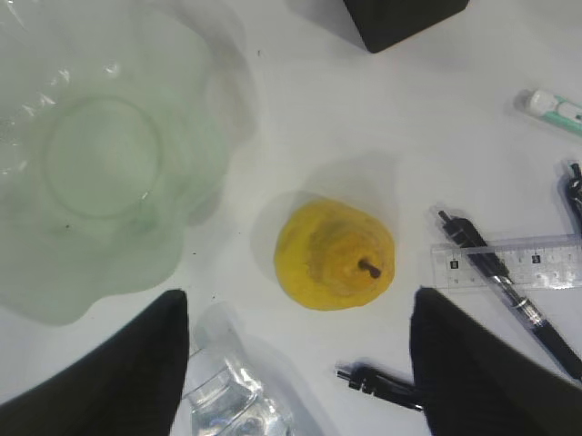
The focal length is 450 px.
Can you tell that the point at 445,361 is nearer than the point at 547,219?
Yes

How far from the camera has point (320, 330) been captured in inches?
12.08

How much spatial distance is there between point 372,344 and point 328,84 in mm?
183

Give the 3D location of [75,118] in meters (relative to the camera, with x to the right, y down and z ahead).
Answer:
(-0.161, -0.063, 0.337)

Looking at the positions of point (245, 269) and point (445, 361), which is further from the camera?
point (245, 269)

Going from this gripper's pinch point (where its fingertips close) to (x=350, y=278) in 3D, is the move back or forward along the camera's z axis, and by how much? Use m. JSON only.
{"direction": "forward", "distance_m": 0.103}

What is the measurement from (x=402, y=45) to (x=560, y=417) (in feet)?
0.953

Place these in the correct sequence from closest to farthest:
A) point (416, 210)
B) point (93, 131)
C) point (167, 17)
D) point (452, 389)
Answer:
1. point (452, 389)
2. point (167, 17)
3. point (416, 210)
4. point (93, 131)

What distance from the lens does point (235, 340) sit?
31.4 centimetres

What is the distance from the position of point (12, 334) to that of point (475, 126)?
0.364 metres

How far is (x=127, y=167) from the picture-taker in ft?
1.085

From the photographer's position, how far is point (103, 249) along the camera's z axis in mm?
329

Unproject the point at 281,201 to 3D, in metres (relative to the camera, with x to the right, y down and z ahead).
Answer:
(-0.007, -0.001, 0.317)

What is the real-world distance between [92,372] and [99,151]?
11.20 inches

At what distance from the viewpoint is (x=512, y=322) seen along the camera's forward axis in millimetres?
293

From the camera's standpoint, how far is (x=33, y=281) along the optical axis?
1.014ft

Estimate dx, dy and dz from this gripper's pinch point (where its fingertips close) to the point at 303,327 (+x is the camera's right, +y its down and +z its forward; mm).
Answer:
(6, 54, 188)

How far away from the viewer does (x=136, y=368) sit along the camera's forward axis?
86 millimetres

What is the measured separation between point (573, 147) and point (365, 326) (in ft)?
0.595

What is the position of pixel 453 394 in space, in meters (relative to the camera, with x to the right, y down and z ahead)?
(0.033, 0.039, 0.092)

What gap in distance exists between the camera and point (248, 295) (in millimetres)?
315

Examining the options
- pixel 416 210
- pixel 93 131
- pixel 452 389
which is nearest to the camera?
pixel 452 389

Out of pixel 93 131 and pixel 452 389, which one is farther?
pixel 93 131

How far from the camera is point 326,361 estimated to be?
0.305 meters

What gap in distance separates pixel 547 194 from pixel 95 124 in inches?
12.63

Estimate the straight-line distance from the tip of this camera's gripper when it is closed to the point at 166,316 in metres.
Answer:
0.036

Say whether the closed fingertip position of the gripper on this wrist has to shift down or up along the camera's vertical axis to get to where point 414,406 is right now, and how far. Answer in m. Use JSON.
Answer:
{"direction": "down", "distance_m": 0.100}
